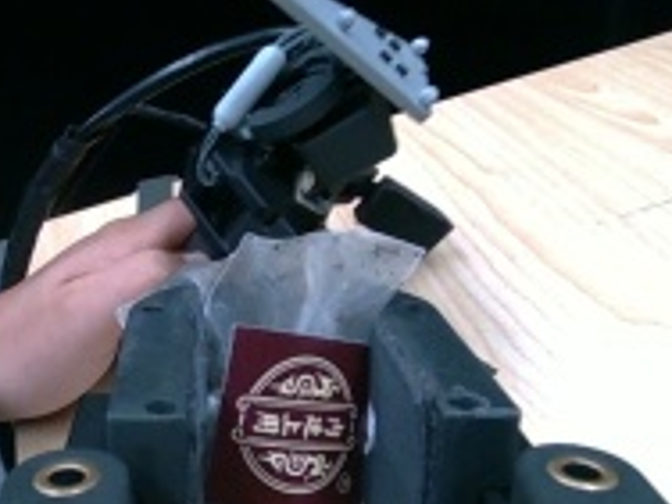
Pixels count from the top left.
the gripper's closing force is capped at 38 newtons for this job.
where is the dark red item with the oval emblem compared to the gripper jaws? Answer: it's between the two dark jaws of the gripper.
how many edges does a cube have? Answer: 12 edges
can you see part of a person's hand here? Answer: yes, on the left side
For the packet at pixel (284, 420) and the spot at (44, 387), which is farther from the camera? Answer: The spot at (44, 387)
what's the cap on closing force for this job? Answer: the closing force is capped at 38 newtons.
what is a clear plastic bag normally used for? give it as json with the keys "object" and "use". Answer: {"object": "clear plastic bag", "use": "holding and protecting items"}
